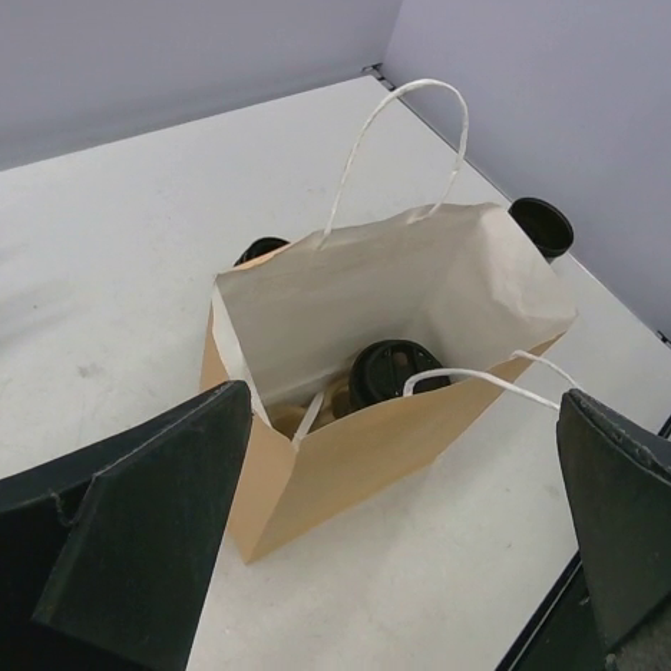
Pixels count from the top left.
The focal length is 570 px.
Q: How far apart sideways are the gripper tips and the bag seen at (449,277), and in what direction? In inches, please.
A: Right by 1.0 inches
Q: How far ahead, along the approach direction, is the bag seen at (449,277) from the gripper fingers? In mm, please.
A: ~250 millimeters
